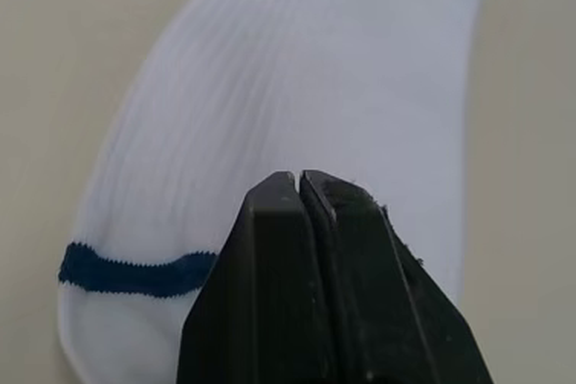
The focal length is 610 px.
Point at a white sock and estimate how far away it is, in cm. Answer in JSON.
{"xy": [313, 52], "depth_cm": 15.7}
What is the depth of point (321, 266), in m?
0.069
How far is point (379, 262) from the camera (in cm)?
6.8
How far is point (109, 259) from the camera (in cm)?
11.7
